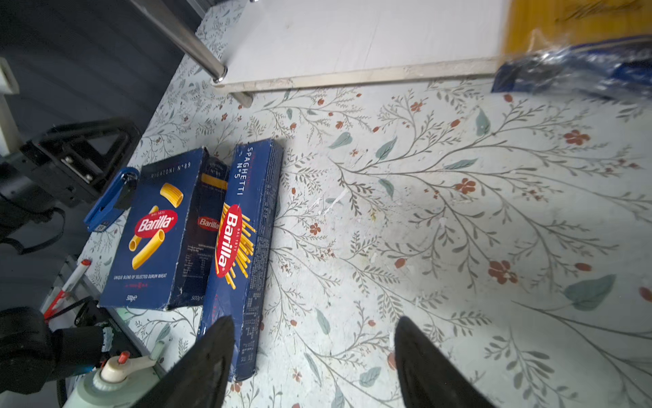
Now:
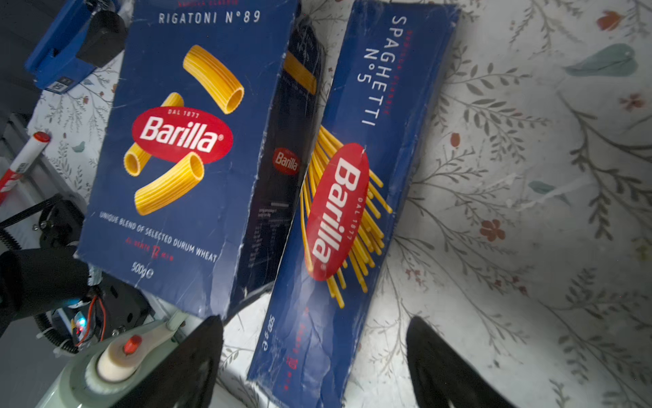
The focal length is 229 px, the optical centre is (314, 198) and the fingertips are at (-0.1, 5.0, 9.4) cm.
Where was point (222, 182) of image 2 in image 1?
[171, 238]
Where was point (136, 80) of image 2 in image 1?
[138, 205]
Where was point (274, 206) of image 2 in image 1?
[201, 246]
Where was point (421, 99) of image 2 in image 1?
[261, 177]
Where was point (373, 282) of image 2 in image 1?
[249, 271]
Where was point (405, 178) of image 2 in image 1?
[260, 213]
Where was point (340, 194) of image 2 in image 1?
[229, 229]
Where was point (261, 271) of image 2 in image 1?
[195, 283]
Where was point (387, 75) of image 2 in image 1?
[246, 172]
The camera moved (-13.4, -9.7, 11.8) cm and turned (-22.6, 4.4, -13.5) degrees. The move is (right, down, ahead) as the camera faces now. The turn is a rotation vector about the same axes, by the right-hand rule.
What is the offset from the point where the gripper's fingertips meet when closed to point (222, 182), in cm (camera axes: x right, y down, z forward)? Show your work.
Match in image 1: (171, 238)
Lens distortion: small
Without the rotation = (171, 238) rotated by (22.6, -4.4, 13.5) degrees = (144, 106)
Shift in x = 144 - 222 = -78 px
Pixels from centre = 144 - 314 = -170 px
Depth = (focal length * move right - pixels from centre * move ahead) / shift = (229 * (-13.4) - (-170) * 11.8) / (-78) = (-3068.6 - (-2006)) / (-78) = -1062.6 / (-78) = 13.6 cm
Right of the camera = (x - centre x) * depth / focal length = (222 - 314) * 13.6 / 229 = -5.5 cm
Down from the camera = (y - centre y) * depth / focal length = (182 - 198) * 13.6 / 229 = -1.0 cm
Offset = (right, down, depth) - fingertips = (-5.5, -1.0, 13.6) - (-0.1, 5.0, 9.4) = (-5.4, -6.0, 4.2) cm
Between the fingers? no
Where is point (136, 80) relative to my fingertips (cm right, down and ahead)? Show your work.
Match in image 1: (138, 205)
Lens distortion: small
Without the rotation = (138, 205) rotated by (22.6, -4.4, 13.5) degrees = (101, 55)
Shift in x = 101 - 136 = -35 px
Pixels from centre = 101 - 314 = -213 px
Depth = (focal length * move right - pixels from centre * move ahead) / shift = (229 * (-13.4) - (-213) * 11.8) / (-35) = (-3068.6 - (-2513.4)) / (-35) = -555.2 / (-35) = 15.9 cm
Right of the camera ≈ -12.3 cm
Down from the camera ≈ -7.8 cm
Offset = (right, down, depth) - fingertips = (-12.3, -7.8, 15.9) - (-0.1, 5.0, 9.4) = (-12.2, -12.8, 6.5) cm
Between the fingers? no
